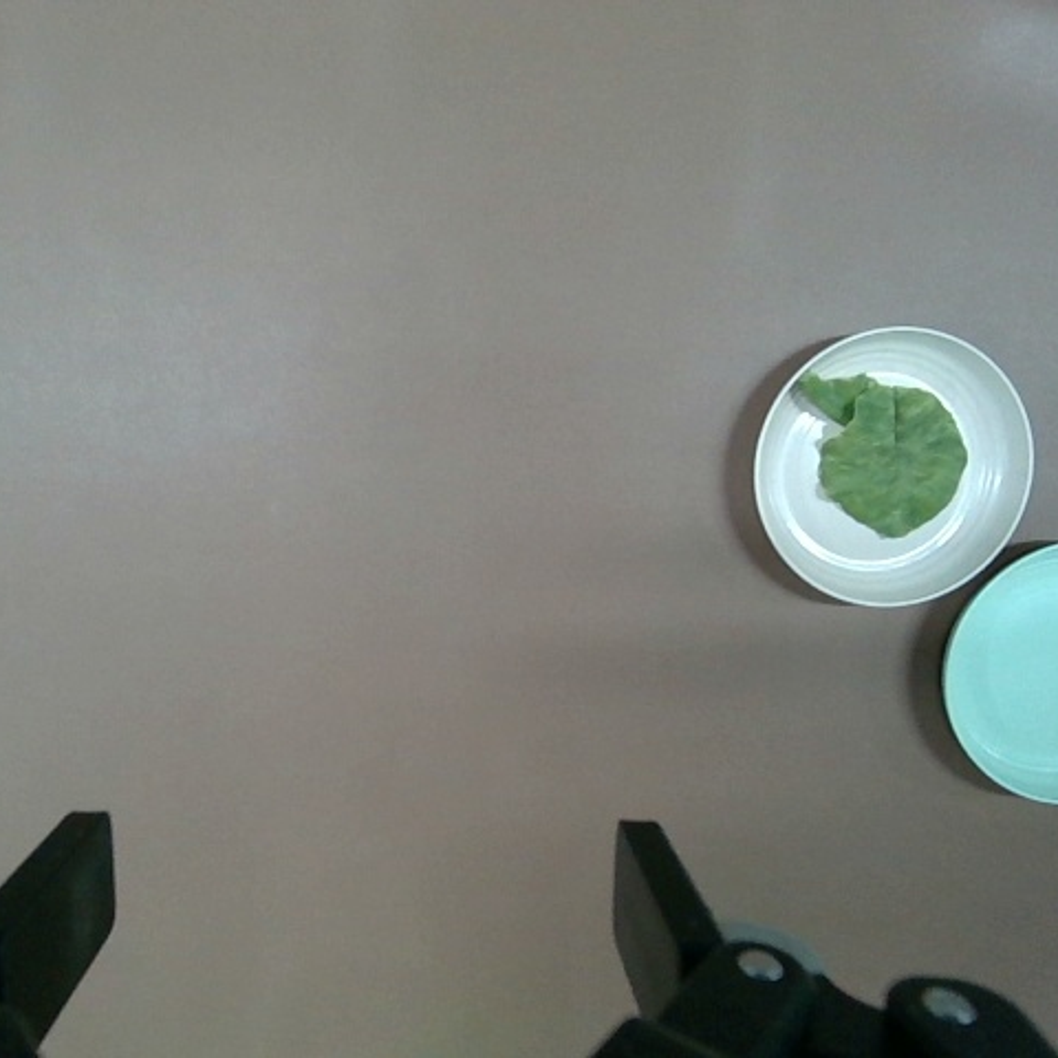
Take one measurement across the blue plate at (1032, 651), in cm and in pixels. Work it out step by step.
Actual size ~ 18.4 cm
Edges: (1030, 554), (1030, 796)
Apparent size = 796 - 554 = 242 px
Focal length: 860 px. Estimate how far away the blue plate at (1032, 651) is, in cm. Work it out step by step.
Distance = focal length * actual size / apparent size = 860 * 18.4 / 242 = 65.4 cm
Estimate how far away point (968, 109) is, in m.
0.60
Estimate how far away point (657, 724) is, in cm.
64.6
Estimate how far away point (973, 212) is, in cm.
60.4
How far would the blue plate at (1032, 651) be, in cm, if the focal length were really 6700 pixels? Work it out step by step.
Distance = focal length * actual size / apparent size = 6700 * 18.4 / 242 = 509.4 cm
